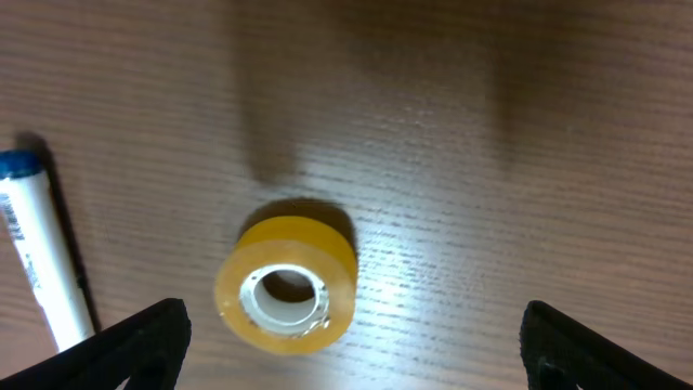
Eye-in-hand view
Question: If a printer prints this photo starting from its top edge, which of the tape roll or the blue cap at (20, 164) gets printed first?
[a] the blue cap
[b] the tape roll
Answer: a

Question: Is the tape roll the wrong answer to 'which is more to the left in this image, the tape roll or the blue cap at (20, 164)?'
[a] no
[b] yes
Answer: b

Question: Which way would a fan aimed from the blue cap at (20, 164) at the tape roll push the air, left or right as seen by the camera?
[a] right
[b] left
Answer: a

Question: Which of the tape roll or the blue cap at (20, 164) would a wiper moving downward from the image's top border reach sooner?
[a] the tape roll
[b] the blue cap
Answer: b

